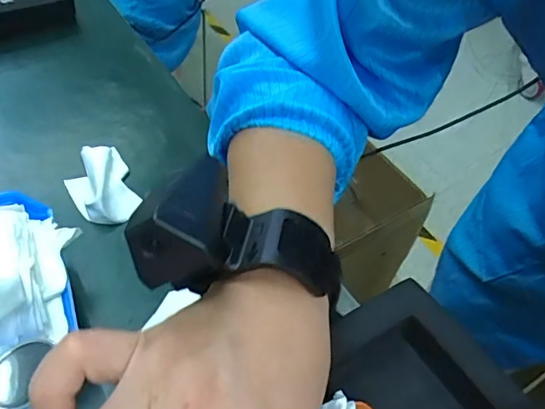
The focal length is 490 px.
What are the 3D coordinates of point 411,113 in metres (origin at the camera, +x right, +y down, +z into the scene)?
(0.087, -0.058, 0.311)

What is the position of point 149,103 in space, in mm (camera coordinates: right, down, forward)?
(-137, -113, 550)

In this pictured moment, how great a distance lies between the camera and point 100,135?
488mm

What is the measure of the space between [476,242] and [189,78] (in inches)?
33.94

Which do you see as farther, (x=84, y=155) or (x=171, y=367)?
(x=84, y=155)

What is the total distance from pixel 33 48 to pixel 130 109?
5.80 inches

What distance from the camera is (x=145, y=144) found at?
0.50 m

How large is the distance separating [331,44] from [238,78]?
0.185ft

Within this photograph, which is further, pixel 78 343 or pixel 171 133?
pixel 171 133

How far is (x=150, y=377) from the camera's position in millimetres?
171

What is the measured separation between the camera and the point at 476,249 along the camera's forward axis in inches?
23.44

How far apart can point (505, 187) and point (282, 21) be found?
0.38 meters

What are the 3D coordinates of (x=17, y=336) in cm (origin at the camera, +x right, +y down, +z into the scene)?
(-14.7, 7.6, 28.5)

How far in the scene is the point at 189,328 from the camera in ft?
0.64

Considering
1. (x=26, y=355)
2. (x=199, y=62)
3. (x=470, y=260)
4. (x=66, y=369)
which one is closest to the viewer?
(x=66, y=369)

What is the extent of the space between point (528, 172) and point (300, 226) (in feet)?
1.27

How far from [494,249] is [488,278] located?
35 millimetres

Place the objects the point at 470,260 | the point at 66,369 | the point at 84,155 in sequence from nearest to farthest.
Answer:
the point at 66,369 < the point at 84,155 < the point at 470,260

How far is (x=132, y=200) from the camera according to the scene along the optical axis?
0.44m

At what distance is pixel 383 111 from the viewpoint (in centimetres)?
30.3

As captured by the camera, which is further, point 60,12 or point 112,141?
point 60,12

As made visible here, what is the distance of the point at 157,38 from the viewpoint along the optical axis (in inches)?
42.17

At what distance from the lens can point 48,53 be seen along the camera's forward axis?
0.56m
